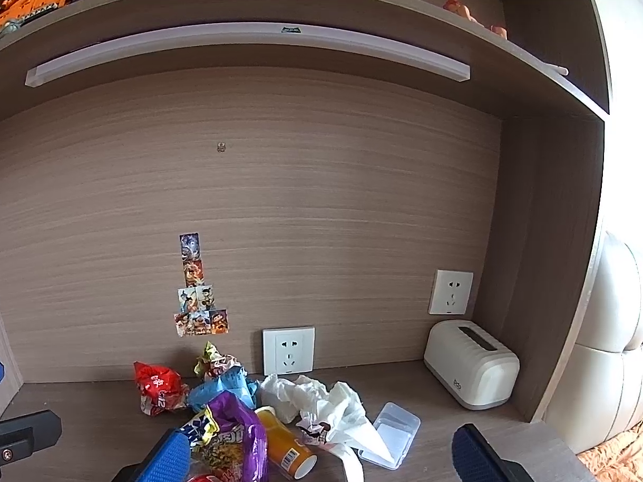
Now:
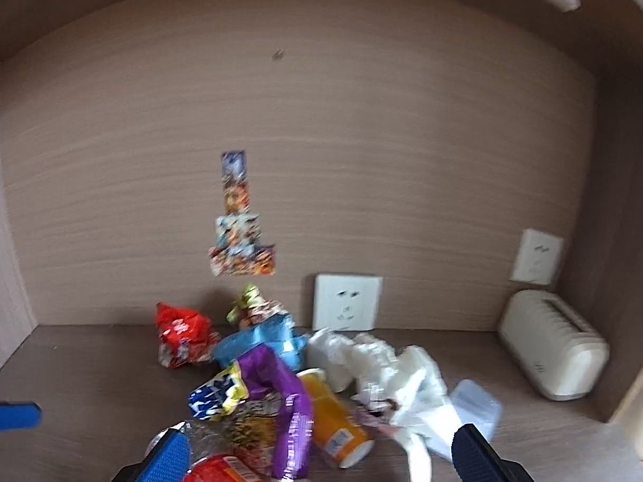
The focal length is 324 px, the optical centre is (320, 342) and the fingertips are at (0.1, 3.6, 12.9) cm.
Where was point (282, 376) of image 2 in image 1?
[243, 413]
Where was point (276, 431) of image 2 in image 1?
[243, 453]
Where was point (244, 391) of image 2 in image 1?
[216, 426]
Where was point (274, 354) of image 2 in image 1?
[235, 397]
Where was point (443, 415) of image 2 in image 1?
[367, 431]
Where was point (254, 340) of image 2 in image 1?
[218, 388]
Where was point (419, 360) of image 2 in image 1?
[345, 391]
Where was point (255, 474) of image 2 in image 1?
out of view
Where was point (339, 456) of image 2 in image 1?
[291, 469]
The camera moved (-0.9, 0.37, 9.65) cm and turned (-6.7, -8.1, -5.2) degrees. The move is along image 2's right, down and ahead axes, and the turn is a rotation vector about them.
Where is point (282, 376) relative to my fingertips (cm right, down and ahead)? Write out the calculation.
In image 1: (243, 413)
Lens distortion: small
Corrected for the turn = (243, 413) rotated by (6.7, 8.1, 5.2) degrees = (287, 368)
Disparity in y = 368 - 376 = -8 px, too small to triangulate
Estimated depth ≈ 24.6 cm
Right of the camera = (x - centre x) * depth / focal length = (282 - 320) * 24.6 / 324 = -2.9 cm
Down from the camera = (y - centre y) * depth / focal length = (376 - 342) * 24.6 / 324 = 2.6 cm
From the fingertips = (right, down, depth) - fingertips = (-2.9, 2.6, 24.6) - (0.1, 3.6, 12.9) = (-3.0, -1.0, 11.7) cm
Between the fingers? no
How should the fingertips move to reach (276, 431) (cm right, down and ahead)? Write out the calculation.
In image 1: (243, 453)
Lens distortion: too large to triangulate
Estimated depth ≈ 22.7 cm
Right of the camera ≈ -3.1 cm
Down from the camera ≈ 6.5 cm
From the fingertips = (right, down, depth) - fingertips = (-3.1, 6.5, 22.7) - (0.1, 3.6, 12.9) = (-3.2, 2.9, 9.8) cm
Between the fingers? no
